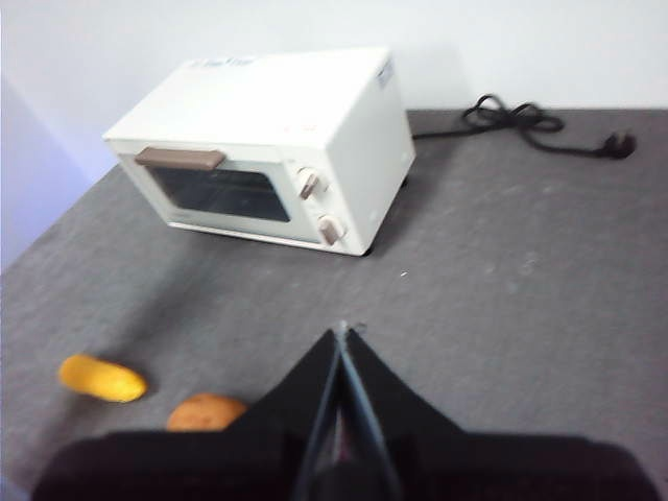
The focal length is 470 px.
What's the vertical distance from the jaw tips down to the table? 352 mm.
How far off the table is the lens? 463 mm.
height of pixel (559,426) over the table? 0 mm.
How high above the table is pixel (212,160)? 187 mm.
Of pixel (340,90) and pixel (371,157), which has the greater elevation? Pixel (340,90).
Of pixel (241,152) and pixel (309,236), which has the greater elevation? Pixel (241,152).
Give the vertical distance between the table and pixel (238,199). 81 mm.
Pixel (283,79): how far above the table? 204 mm.
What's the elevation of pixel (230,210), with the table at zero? 71 mm.
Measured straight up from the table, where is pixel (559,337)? 0 mm.
